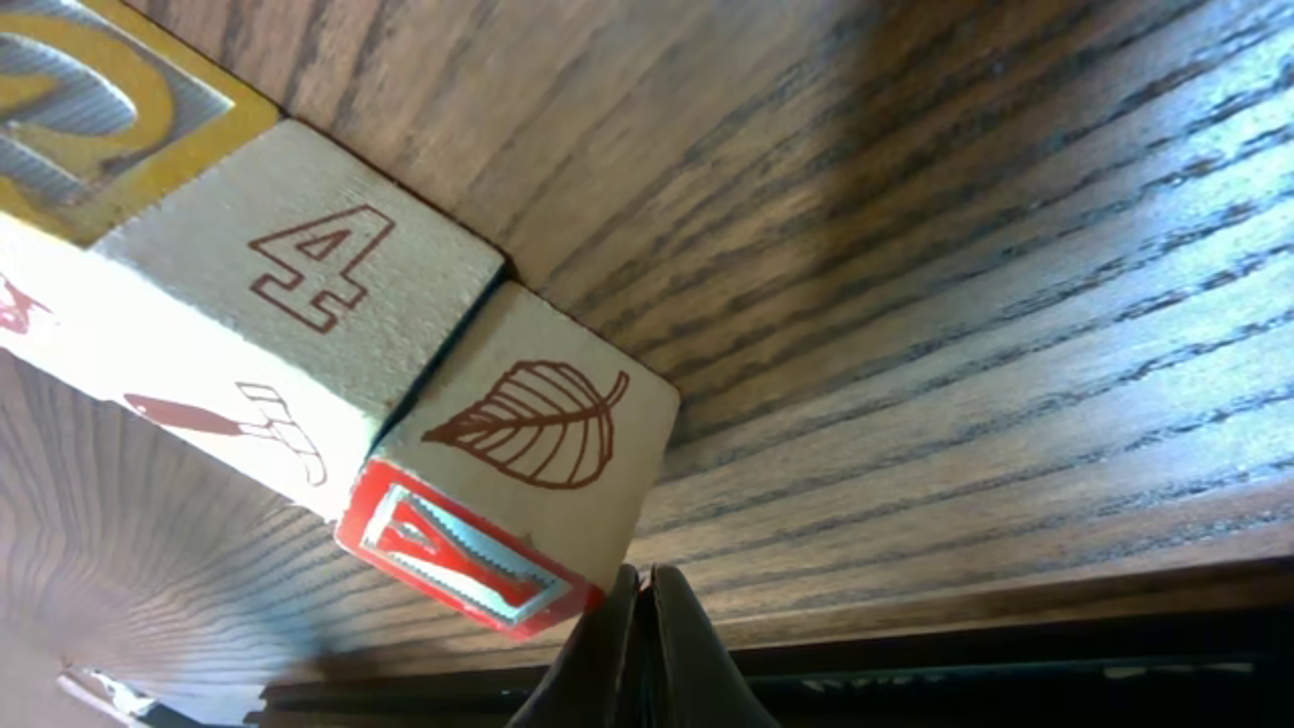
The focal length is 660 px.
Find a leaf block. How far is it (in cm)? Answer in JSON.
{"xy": [530, 437], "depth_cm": 7.4}
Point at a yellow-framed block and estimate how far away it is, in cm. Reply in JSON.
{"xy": [102, 102], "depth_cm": 6.6}
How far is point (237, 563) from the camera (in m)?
0.216
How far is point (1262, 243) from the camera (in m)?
0.055
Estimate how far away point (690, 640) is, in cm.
6.9
